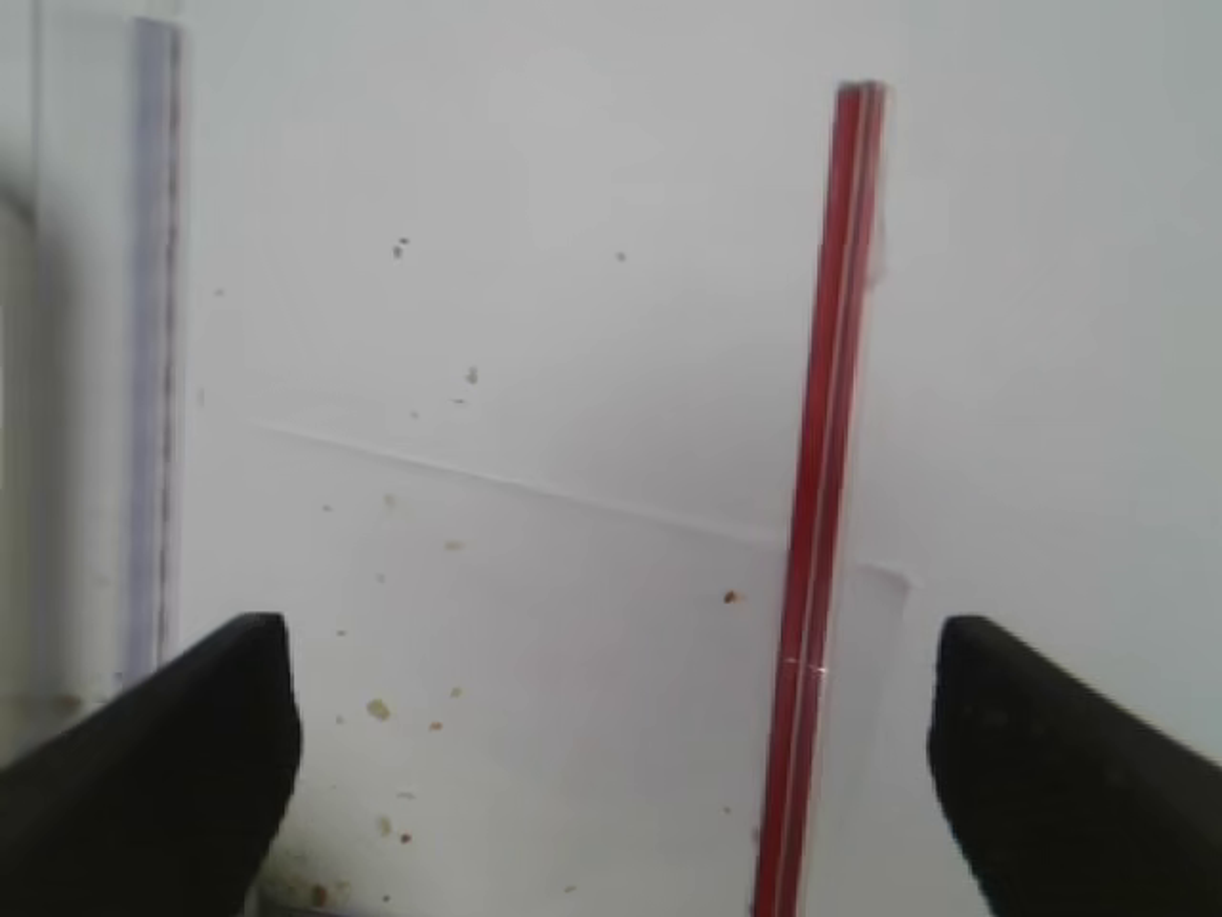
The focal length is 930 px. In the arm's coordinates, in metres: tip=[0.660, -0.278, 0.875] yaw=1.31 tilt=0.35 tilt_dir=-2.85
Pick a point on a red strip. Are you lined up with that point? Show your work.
Red strip: at (860, 100)
Going straight down, the gripper lands at: (693, 535)
Gap right in the image: about 0.035 m
Gap up in the image: about 0.098 m
Image right, in the arm's axes = (cos(yaw), sin(yaw)) = (cos(1.31), sin(1.31)) = (0.258, 0.966)
Image up, in the arm's axes = (-sin(yaw), cos(yaw)) = (-0.966, 0.258)
Move = gap right * image right + gap up * image up = 0.035 * (0.258, 0.966) + 0.098 * (-0.966, 0.258) = (-0.086, 0.059) m
Goal = tip + move = (0.660, -0.278) + (-0.086, 0.059) = (0.574, -0.219) m
Length of the move = sqrt((-0.086)^2 + 0.059^2) = 0.104 m
Lined up (within 0.02 m)? 0.104 >= 0.02, so no
